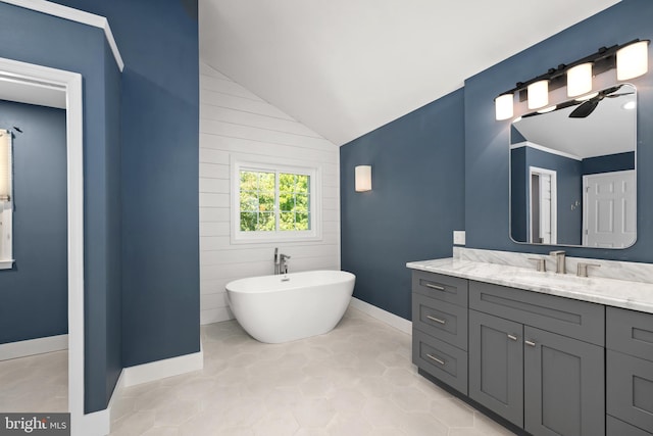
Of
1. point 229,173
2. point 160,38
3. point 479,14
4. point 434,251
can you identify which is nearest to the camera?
point 479,14

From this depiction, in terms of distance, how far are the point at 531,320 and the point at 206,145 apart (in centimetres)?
347

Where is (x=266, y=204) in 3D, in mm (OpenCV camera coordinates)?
(-822, -183, 3895)

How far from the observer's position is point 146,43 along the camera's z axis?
2.16 meters

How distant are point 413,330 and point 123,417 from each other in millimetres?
2029

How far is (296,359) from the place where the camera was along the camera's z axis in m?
2.46

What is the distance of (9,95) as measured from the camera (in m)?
2.09

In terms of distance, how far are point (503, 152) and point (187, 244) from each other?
2.56 m

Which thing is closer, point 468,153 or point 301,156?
point 468,153

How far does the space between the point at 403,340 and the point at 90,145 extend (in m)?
2.95

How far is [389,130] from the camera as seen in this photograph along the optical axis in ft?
10.8

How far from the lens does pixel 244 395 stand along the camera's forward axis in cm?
196

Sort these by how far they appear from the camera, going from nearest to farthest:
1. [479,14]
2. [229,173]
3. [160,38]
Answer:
[479,14]
[160,38]
[229,173]

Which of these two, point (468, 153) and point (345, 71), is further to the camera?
point (345, 71)

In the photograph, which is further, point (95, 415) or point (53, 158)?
point (53, 158)

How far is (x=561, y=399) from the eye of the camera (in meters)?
1.35

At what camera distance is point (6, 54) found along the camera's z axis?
4.69ft

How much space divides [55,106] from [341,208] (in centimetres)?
321

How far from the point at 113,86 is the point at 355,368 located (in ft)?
8.84

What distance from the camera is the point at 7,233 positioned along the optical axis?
7.53 ft

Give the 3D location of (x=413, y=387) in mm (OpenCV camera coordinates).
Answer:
(631, 1225, 2045)

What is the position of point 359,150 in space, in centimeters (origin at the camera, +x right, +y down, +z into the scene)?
(45, -91, 382)

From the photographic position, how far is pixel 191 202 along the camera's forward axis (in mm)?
2309
